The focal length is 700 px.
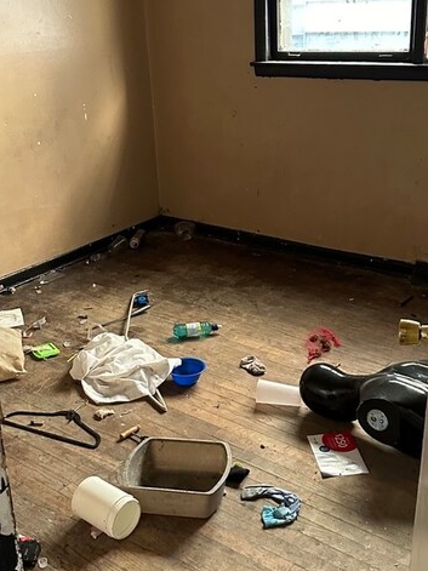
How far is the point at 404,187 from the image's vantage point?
3.64 meters

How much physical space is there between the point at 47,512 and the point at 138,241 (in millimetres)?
2396

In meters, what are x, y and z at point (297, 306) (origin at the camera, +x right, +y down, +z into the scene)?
(0.42, 0.10, 3.53)

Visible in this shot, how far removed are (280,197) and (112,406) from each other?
1861 mm

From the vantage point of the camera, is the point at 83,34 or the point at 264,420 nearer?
the point at 264,420

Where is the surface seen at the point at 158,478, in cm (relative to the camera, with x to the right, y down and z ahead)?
(-18, 62, 230)

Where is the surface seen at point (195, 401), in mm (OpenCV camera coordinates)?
(-71, 451, 2754)

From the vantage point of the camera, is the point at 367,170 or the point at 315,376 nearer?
the point at 315,376

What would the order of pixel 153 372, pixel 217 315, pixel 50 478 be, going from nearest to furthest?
pixel 50 478 → pixel 153 372 → pixel 217 315

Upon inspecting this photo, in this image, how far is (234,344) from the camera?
10.4 feet

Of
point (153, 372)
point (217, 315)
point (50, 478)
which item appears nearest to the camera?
point (50, 478)

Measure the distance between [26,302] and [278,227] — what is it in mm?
1526

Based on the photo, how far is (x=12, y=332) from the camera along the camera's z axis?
314 centimetres

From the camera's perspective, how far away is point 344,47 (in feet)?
11.9

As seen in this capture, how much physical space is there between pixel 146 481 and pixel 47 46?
2528 mm

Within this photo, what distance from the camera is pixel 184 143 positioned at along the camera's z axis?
4424 millimetres

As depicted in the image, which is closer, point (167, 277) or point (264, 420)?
point (264, 420)

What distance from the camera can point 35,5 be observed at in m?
3.67

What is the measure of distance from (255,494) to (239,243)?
2353mm

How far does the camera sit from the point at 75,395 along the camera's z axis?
9.37ft

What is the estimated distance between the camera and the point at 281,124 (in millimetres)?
3949

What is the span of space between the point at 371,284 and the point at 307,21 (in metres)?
1.45

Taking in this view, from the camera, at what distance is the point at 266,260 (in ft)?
13.5
